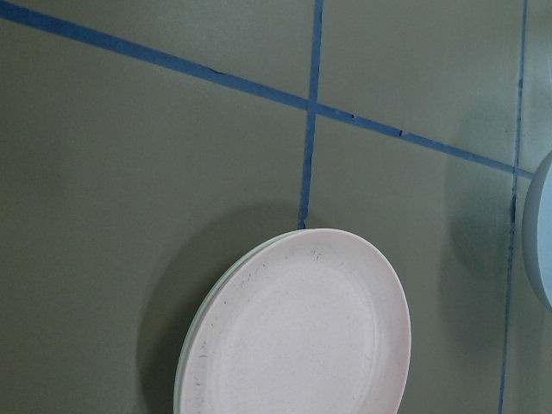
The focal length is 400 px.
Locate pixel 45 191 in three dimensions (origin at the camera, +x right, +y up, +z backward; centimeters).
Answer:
(-13.9, 1.1, -24.2)

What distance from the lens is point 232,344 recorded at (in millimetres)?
298

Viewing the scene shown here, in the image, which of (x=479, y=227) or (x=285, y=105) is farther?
(x=479, y=227)

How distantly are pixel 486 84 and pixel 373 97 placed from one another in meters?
0.23

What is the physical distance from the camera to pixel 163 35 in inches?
11.09

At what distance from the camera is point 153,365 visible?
28.0 cm

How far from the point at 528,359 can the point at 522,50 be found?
46.3 centimetres

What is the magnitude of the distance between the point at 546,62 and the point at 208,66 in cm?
60.2

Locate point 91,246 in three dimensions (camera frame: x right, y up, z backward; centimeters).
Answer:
(-11.8, -2.4, -25.7)

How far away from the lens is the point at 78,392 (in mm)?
253

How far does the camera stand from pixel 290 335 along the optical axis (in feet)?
1.08

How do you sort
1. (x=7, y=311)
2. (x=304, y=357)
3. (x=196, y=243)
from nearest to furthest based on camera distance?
(x=7, y=311) < (x=196, y=243) < (x=304, y=357)

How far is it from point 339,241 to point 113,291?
175 millimetres

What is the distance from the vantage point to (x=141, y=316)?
10.85 inches

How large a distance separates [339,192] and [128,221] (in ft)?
0.64

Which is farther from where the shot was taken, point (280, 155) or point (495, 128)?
point (495, 128)

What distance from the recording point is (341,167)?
0.38m

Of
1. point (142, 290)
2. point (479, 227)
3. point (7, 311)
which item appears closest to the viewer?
point (7, 311)

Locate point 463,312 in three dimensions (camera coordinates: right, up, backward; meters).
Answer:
(0.237, -0.131, -0.507)

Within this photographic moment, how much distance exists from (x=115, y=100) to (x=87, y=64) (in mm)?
26

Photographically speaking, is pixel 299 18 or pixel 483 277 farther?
pixel 483 277

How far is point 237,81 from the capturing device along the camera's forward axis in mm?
316

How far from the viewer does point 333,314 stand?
13.95 inches
